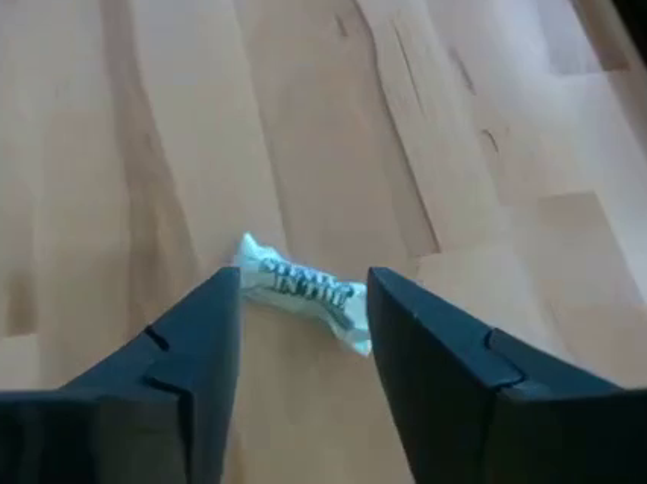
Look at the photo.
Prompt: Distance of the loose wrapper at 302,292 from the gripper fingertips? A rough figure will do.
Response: Around 56 millimetres.

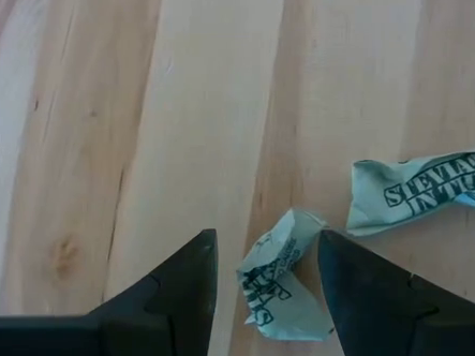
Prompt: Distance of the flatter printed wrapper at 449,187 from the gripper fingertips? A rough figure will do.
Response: Around 56 millimetres.

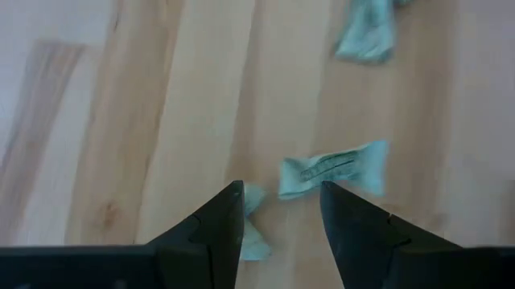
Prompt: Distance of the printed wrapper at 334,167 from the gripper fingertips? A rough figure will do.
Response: Around 43 millimetres.

